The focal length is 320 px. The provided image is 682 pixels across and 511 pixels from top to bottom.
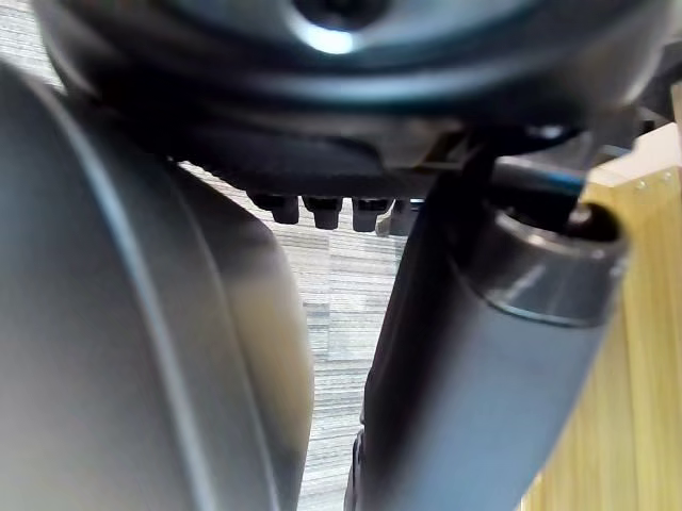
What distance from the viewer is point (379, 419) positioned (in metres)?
0.06

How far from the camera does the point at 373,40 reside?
0.04 m

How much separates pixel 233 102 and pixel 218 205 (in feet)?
0.10

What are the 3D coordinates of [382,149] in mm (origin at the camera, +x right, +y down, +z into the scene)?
(4, -20, 51)

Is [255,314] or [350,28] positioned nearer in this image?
[350,28]

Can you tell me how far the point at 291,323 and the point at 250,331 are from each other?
0.080ft

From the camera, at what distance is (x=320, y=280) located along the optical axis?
556 millimetres

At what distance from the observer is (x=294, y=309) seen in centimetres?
10.3

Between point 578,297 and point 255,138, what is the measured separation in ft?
0.17

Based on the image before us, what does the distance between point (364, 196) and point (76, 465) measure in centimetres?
6.2

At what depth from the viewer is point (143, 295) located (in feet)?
0.14

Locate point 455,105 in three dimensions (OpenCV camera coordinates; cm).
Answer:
(1.4, -2.3, 4.3)

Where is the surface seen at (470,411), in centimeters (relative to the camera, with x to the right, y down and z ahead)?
(1.7, 2.0, 4.7)

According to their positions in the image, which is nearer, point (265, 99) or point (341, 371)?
point (265, 99)

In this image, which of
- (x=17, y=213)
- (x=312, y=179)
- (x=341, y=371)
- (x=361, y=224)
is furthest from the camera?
(x=341, y=371)

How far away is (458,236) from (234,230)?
0.166ft

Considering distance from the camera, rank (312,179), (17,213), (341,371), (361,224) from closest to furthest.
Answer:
(17,213), (312,179), (361,224), (341,371)

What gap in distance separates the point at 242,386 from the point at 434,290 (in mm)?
39

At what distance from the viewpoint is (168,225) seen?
2.05 inches

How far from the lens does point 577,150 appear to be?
4.5cm

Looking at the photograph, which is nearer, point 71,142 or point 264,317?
point 71,142

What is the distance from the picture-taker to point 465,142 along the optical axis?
0.158ft

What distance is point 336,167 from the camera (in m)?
0.06
